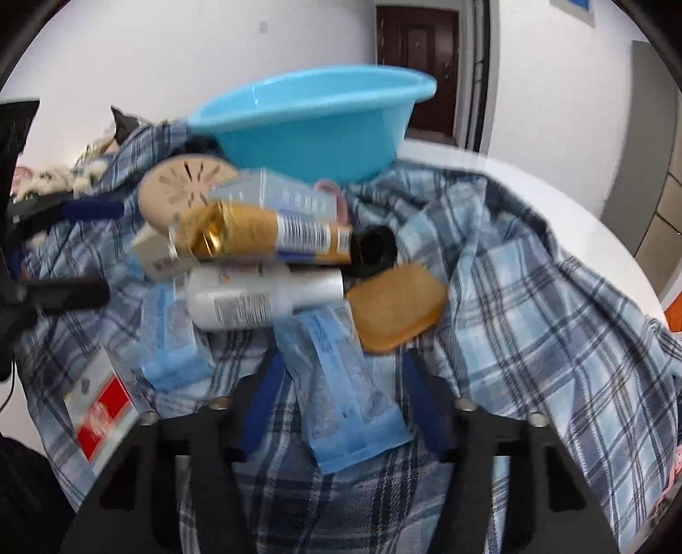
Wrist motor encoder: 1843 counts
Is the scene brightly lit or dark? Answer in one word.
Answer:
Bright
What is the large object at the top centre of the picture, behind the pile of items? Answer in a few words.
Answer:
A light blue basin
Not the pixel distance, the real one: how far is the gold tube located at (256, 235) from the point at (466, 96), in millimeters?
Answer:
Approx. 3511 millimeters
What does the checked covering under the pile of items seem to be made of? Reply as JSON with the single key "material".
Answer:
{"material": "fabric"}
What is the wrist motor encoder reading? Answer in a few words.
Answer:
1843 counts
